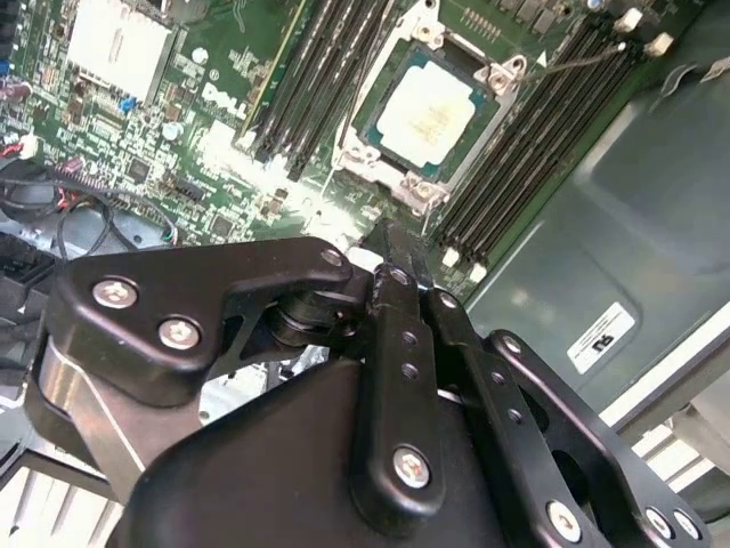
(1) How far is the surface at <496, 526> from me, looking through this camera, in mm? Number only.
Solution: 68
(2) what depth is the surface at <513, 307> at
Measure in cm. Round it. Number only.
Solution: 26
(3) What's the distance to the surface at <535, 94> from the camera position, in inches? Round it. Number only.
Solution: 10
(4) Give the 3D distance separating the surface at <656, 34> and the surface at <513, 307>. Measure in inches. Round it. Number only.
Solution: 6
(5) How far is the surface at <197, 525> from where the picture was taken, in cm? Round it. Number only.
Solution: 5
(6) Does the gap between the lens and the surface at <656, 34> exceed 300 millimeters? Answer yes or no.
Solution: No
